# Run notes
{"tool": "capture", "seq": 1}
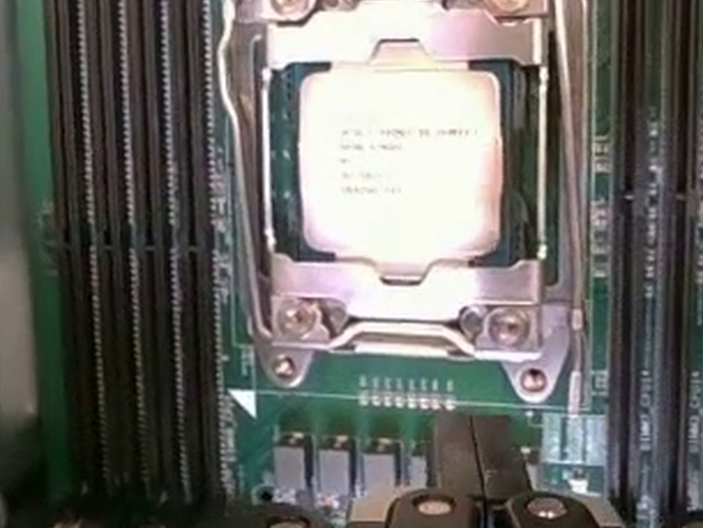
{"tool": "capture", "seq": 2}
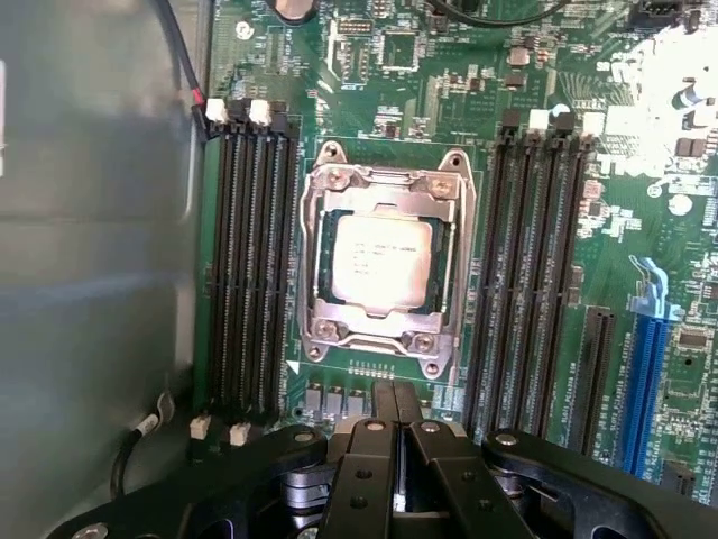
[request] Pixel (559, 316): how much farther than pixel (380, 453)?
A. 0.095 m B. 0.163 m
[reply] A
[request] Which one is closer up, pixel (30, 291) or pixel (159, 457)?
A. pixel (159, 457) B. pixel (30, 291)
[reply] B
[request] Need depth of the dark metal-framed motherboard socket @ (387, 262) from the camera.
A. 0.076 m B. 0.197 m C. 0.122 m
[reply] B
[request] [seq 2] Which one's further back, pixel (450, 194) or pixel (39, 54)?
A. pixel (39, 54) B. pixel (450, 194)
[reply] B
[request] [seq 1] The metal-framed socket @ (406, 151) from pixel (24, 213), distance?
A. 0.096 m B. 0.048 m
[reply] A
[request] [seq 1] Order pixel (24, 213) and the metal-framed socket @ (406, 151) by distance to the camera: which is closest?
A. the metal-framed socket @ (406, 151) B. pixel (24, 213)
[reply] A
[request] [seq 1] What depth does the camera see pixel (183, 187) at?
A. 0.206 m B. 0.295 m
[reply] A
